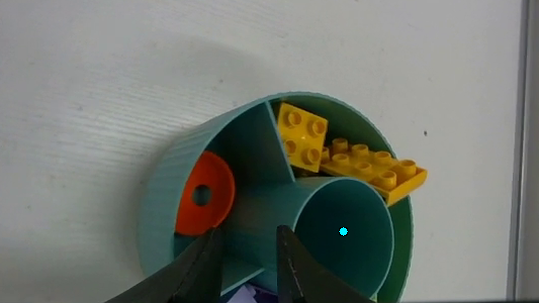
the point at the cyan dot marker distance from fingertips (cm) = 8.7
